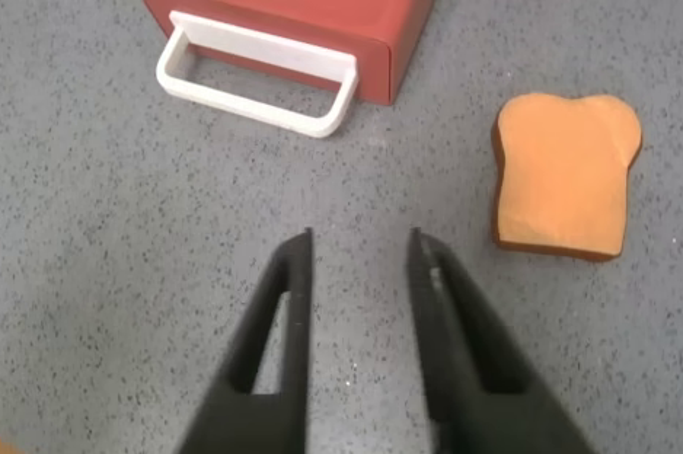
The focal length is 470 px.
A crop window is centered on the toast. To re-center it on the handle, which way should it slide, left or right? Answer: Left
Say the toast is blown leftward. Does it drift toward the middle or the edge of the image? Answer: The middle
